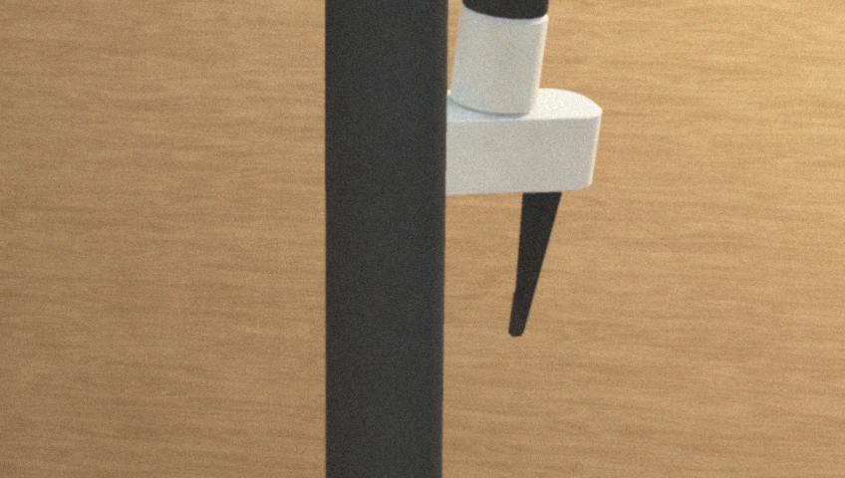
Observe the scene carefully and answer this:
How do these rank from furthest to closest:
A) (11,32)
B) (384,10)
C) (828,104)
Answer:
(11,32)
(828,104)
(384,10)

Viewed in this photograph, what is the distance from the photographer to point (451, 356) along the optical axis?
428.9 cm

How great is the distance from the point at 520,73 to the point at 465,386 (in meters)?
3.142

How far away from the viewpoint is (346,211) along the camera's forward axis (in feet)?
2.705

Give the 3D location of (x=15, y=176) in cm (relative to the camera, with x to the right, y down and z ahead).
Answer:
(-86.2, -13.2, 448.4)

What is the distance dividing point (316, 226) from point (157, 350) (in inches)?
17.42

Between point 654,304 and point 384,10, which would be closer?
point 384,10

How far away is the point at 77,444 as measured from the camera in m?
4.520

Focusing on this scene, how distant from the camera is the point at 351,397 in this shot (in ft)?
2.760

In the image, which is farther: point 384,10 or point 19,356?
point 19,356

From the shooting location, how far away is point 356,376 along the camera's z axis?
0.838m

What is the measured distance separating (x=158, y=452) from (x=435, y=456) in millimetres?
3678

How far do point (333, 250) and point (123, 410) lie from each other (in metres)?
3.716

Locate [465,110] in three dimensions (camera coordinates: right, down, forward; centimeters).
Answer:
(2.4, -7.2, 118.5)

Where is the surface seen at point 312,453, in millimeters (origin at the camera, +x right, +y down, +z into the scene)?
(-228, 445, 4389)

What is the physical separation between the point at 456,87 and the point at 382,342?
1.236 feet

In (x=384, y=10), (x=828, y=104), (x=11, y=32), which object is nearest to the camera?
(x=384, y=10)

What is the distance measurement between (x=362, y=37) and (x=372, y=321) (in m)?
0.112

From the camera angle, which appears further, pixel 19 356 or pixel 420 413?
pixel 19 356

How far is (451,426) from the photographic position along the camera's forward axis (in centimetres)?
430.6

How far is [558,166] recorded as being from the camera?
120.2 centimetres

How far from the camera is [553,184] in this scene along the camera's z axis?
120.5 centimetres

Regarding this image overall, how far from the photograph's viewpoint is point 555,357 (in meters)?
4.236
